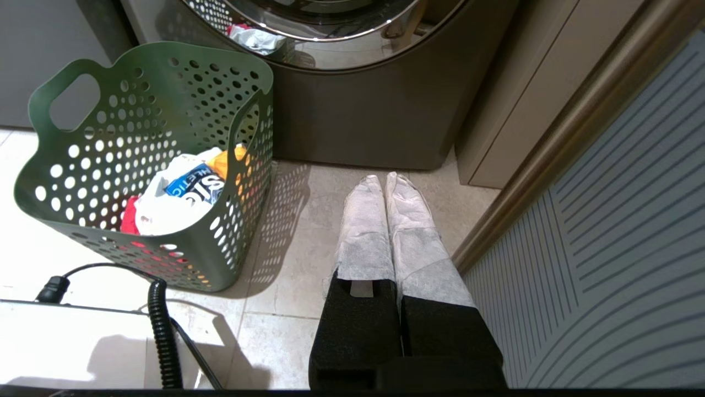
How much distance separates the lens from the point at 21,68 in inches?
29.01

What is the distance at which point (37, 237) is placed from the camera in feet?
2.446

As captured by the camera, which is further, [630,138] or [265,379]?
[265,379]

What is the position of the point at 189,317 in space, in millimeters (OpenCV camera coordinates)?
(-323, 238, 689)

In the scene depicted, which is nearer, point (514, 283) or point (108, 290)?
point (514, 283)

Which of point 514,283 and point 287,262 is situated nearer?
point 514,283

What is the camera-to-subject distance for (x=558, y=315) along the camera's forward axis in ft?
1.112

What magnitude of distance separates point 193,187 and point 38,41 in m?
0.405

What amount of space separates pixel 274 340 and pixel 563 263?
1.792 ft

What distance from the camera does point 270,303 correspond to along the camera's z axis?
0.723 metres

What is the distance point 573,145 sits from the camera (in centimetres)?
23.8

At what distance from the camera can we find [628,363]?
25.6 cm

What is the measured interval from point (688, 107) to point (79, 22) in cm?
89.7

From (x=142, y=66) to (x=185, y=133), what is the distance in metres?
0.179

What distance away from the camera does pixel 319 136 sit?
2.713 ft

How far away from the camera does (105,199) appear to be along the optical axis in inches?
24.59

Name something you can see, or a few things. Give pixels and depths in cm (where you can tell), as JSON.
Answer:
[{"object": "black coiled cable", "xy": [160, 330]}, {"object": "beige panel", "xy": [518, 89], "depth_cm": 67.8}]

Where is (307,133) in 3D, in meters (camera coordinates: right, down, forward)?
(-0.109, -0.148, 0.822)
